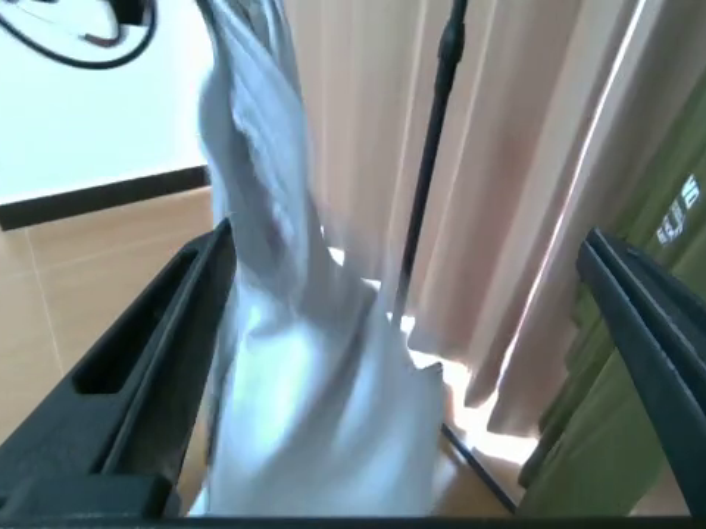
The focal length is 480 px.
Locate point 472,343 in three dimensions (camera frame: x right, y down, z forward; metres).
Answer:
(0.262, 0.172, 1.035)

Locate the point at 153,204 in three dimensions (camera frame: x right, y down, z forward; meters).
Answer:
(-0.704, -0.211, 1.739)

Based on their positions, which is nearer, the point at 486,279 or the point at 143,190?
the point at 486,279

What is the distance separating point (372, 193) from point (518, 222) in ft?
1.37

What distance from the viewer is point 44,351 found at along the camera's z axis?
1.24 metres

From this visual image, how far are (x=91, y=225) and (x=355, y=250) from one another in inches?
37.31

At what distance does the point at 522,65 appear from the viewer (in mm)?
690

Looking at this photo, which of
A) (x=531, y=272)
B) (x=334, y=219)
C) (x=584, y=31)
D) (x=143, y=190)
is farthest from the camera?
(x=143, y=190)

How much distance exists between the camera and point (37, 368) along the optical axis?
1.20 m

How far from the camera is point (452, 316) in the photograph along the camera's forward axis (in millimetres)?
1066

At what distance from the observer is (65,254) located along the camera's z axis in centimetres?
153.4

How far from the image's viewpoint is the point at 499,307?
940 millimetres

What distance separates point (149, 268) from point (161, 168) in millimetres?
612

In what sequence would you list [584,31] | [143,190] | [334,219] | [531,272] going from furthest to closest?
[143,190], [334,219], [531,272], [584,31]

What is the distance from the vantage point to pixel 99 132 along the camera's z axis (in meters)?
1.76

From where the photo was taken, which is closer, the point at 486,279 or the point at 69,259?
the point at 486,279

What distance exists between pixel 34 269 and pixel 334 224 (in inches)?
36.47

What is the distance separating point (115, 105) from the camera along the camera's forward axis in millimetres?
1735

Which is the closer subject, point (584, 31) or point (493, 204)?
point (584, 31)

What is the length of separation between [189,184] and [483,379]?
135.5 centimetres

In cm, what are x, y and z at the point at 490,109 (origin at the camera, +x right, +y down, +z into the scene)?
(22.8, -25.6, 78.5)

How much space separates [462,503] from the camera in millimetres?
921

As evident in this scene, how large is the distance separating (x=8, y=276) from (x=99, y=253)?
0.25 metres
